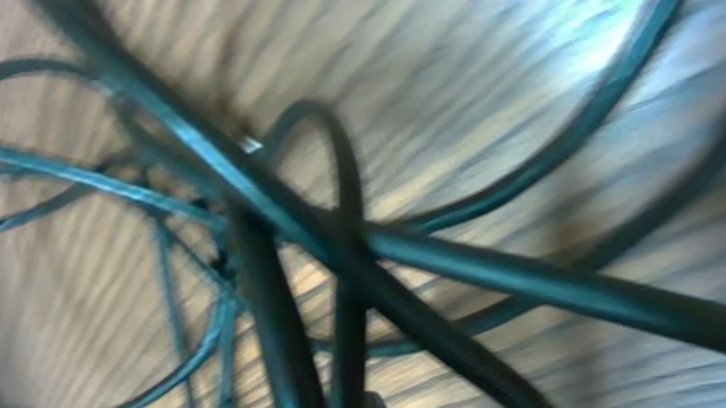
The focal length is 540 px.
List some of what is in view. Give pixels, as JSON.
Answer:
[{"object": "cables", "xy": [320, 255]}]

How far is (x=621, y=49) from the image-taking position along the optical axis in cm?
9.7

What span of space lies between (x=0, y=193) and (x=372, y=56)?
215 millimetres

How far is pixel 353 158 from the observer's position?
0.134 m

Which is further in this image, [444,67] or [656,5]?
[444,67]

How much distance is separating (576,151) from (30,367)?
0.300 m

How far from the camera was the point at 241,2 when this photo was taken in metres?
0.141

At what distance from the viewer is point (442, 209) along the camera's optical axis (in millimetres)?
124

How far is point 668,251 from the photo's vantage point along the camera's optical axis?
10.1cm

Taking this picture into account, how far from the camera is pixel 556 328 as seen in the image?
0.381ft

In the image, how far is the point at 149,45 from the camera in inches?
6.51

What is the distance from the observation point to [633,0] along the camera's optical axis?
0.308 ft

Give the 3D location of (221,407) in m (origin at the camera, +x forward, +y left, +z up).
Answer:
(0.193, 0.051, -0.074)

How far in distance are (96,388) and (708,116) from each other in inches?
10.24

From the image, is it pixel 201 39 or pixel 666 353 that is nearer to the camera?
pixel 666 353

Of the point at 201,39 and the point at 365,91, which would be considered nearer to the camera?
the point at 365,91

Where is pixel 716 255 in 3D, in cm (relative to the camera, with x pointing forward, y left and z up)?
(9.6, -6.2, -0.9)

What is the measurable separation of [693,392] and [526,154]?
0.056m
